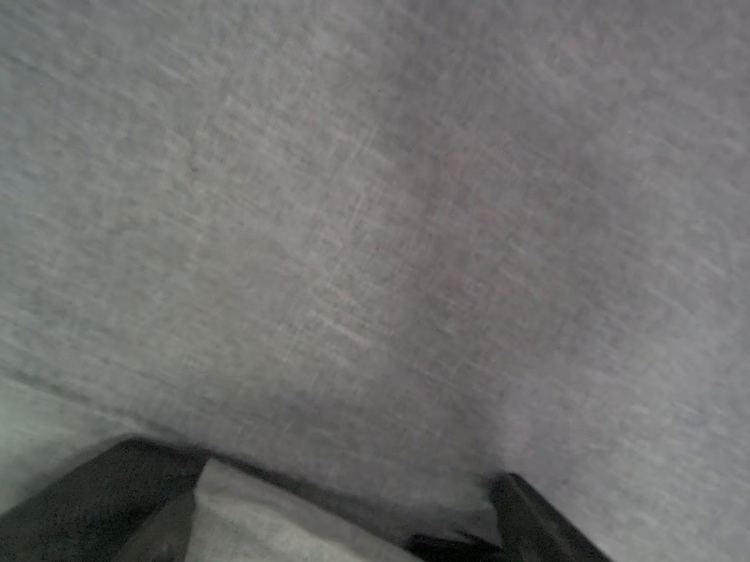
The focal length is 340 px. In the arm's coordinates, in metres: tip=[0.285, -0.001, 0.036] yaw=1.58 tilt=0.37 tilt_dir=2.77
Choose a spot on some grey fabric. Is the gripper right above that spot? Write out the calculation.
Grey fabric: at (400, 248)
Spot straight below the gripper: (352, 493)
Error right in the image ≈ 0.009 m
Error up in the image ≈ 0.064 m
Image right, in the arm's axes = (cos(yaw), sin(yaw)) = (cos(1.58), sin(1.58)) = (-0.009, 1.000)
Image up, in the arm's axes = (-sin(yaw), cos(yaw)) = (-1.000, -0.009)
Move = error right · image right + error up · image up = 0.009 · (-0.009, 1.000) + 0.064 · (-1.000, -0.009) = (-0.064, 0.008) m
Goal = tip + move = (0.285, -0.001) + (-0.064, 0.008) = (0.221, 0.007) m
Distance to move = √((-0.064)² + 0.008²) = 0.064 m
Lined up (within 0.02 m)? 0.064 ≥ 0.02, so no
